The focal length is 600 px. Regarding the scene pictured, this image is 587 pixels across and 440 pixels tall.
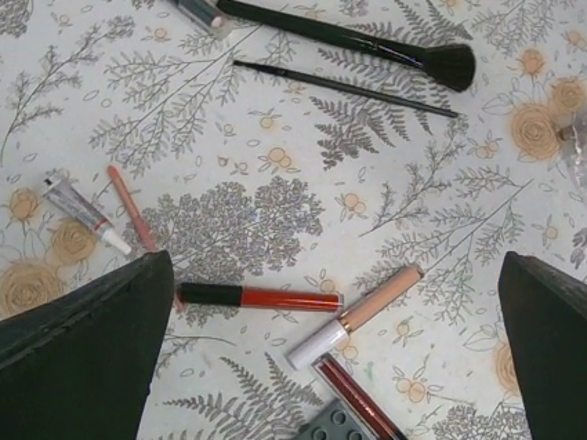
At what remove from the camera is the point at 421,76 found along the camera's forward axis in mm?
429

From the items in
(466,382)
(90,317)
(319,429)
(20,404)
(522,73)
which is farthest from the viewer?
(522,73)

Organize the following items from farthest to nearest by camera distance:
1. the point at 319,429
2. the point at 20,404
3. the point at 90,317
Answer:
the point at 319,429 → the point at 90,317 → the point at 20,404

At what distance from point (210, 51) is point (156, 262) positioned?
30.1 centimetres

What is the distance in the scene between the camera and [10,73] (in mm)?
403

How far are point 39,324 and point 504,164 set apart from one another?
15.18 inches

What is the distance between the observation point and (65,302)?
10.9 centimetres

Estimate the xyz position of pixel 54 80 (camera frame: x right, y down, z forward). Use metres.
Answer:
(-0.159, -0.093, 0.405)

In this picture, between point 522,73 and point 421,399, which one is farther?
point 522,73

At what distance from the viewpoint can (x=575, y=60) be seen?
1.458 ft

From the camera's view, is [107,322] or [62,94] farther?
[62,94]

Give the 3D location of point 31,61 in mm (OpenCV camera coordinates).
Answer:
(-174, -106, 405)

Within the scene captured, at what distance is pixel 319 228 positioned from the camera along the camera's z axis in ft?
1.329

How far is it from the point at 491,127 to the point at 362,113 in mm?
98

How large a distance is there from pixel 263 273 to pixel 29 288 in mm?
144

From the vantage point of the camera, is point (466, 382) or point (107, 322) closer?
point (107, 322)

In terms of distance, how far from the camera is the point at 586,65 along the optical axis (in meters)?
0.444

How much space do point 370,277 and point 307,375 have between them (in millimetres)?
76

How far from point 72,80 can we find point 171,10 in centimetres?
8.4

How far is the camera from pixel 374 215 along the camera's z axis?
0.410 m

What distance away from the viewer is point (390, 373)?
0.394m

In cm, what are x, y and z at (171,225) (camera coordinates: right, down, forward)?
(-7.9, 0.3, 39.7)

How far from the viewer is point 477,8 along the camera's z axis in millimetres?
443
